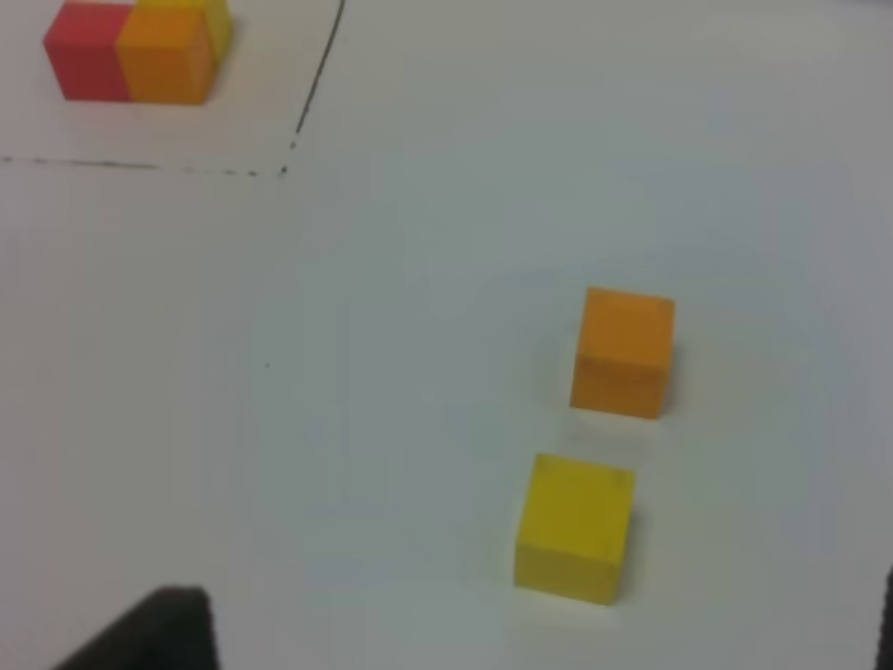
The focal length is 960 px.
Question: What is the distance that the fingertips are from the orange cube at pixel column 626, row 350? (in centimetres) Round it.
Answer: Around 30 centimetres

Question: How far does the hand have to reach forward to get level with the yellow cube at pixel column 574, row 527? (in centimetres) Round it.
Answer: Around 21 centimetres

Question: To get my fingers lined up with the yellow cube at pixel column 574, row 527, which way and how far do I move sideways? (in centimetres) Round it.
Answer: Right: 3 centimetres

